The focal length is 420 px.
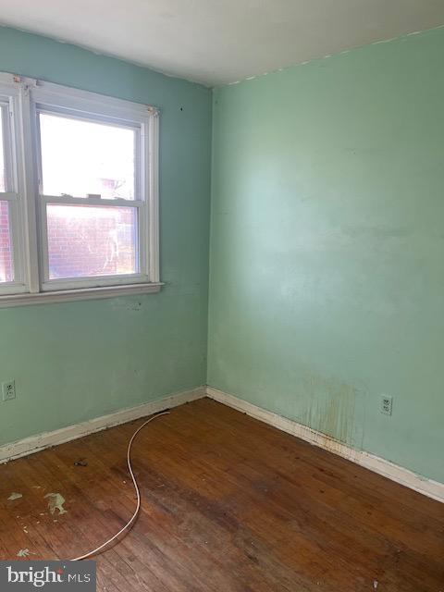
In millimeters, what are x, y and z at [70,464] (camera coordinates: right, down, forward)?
(-913, 1019, 2545)

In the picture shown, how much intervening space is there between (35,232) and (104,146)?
0.75 m

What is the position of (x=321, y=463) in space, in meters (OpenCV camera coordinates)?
(0.62, 1.05, 2.64)

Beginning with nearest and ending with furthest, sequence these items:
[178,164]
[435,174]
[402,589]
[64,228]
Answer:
[402,589] → [435,174] → [64,228] → [178,164]

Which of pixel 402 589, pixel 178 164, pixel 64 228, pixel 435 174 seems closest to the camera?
pixel 402 589

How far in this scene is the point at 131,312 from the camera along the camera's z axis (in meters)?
3.05

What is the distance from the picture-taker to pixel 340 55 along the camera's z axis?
2479mm

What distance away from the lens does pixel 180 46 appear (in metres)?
2.46

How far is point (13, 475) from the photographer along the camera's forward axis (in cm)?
241

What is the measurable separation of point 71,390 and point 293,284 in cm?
166

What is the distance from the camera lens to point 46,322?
263 centimetres

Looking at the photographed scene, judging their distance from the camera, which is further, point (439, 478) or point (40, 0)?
point (439, 478)

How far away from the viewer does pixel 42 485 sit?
7.66 feet

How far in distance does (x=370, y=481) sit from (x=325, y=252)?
55.1 inches

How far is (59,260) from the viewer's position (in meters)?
2.66

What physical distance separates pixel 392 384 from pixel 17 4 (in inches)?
109

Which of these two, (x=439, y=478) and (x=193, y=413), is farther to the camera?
(x=193, y=413)

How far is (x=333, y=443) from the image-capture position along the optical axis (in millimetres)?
2781

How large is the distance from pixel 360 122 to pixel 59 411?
259 cm

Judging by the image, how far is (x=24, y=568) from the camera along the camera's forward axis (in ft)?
5.78

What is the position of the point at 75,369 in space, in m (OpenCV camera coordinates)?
(-0.98, 0.49, 2.80)

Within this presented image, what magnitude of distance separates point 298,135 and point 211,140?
0.82 metres

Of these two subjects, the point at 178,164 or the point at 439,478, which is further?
the point at 178,164
